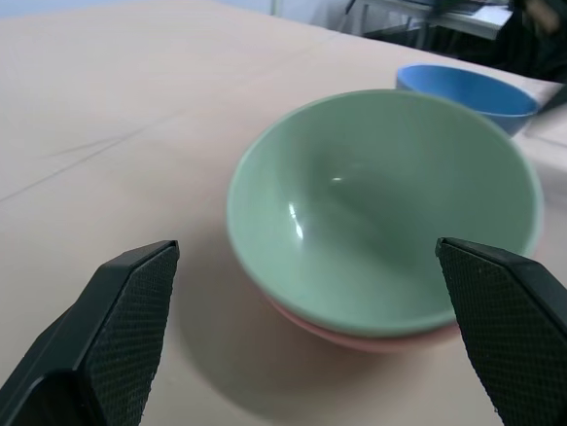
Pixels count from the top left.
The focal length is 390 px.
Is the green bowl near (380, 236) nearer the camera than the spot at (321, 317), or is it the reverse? The spot at (321, 317).
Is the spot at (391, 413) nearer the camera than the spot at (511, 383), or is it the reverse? The spot at (511, 383).
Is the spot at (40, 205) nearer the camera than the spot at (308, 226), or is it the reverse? The spot at (308, 226).
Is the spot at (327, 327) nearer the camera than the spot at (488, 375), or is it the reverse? The spot at (488, 375).
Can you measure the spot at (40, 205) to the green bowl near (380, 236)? Approx. 23.4 cm.
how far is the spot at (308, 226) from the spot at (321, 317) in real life Approx. 8.3 cm.
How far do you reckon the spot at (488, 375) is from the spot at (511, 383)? Approx. 0.8 cm.
